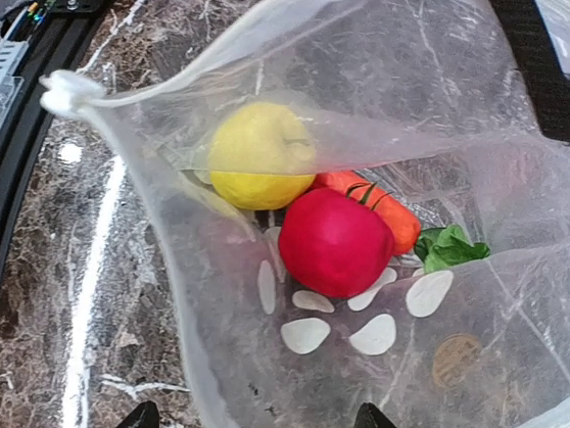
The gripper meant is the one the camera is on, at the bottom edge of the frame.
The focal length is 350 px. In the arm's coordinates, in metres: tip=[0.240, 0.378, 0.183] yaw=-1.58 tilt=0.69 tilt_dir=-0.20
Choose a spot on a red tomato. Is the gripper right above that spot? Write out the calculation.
Red tomato: at (337, 244)
Going straight down, the gripper lands at: (224, 362)
Error right in the image ≈ 0.064 m
Error up in the image ≈ 0.078 m
Image right, in the arm's axes = (cos(yaw), sin(yaw)) = (cos(-1.58), sin(-1.58)) = (-0.009, -1.000)
Image up, in the arm's axes = (-sin(yaw), cos(yaw)) = (1.000, -0.009)
Move = error right * image right + error up * image up = 0.064 * (-0.009, -1.000) + 0.078 * (1.000, -0.009) = (0.077, -0.065) m
Target = tip + move = (0.240, 0.378) + (0.077, -0.065) = (0.317, 0.313) m
Distance to move = sqrt(0.077^2 + (-0.065)^2) = 0.101 m
Lined up (within 0.02 m)? 0.101 >= 0.02, so no
